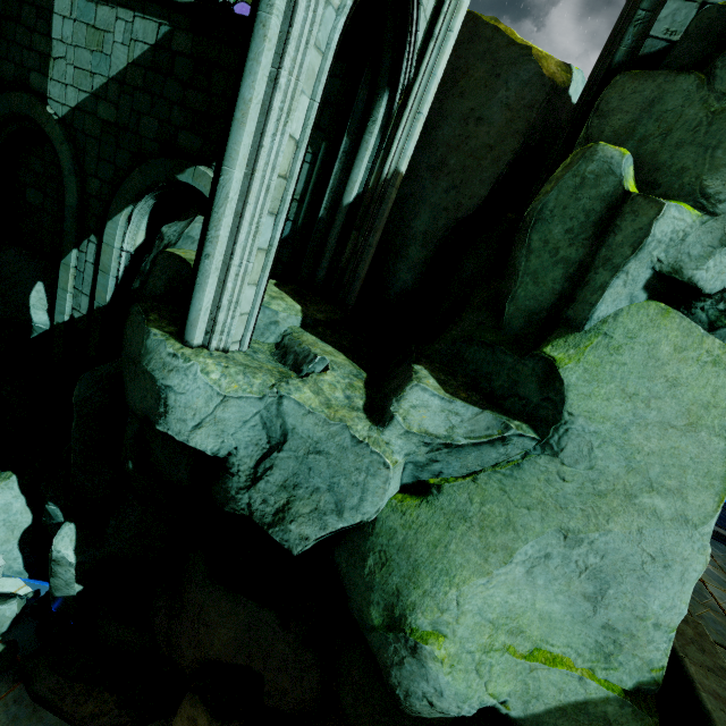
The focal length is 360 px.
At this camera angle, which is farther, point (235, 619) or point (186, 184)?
point (186, 184)

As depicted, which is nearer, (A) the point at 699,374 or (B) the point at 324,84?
(A) the point at 699,374

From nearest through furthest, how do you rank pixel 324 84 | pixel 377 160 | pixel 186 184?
1. pixel 324 84
2. pixel 377 160
3. pixel 186 184

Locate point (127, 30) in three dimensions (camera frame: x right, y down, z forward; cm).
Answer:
(-470, -665, 725)

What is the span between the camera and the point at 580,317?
3850mm

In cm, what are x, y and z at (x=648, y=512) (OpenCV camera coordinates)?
(266, 139, 339)

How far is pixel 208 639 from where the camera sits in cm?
641

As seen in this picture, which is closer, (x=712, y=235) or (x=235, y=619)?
(x=712, y=235)

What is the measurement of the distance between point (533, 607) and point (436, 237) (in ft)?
18.2

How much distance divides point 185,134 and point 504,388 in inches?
305

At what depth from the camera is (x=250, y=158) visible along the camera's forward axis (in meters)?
3.71

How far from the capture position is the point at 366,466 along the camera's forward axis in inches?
157

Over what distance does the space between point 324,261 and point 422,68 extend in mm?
3271

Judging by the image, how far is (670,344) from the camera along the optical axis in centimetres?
361

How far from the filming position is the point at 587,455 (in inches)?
140

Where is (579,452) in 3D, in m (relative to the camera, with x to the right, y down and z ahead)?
(2.13, 0.88, 3.58)

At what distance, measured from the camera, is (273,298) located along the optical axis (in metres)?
5.89

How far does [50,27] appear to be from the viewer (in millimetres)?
7840

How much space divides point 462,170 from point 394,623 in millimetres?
6665

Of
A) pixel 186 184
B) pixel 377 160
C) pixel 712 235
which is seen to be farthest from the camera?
pixel 186 184

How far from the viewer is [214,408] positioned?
411 centimetres

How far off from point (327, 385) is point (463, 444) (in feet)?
5.76

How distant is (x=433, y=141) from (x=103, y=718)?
43.5 feet
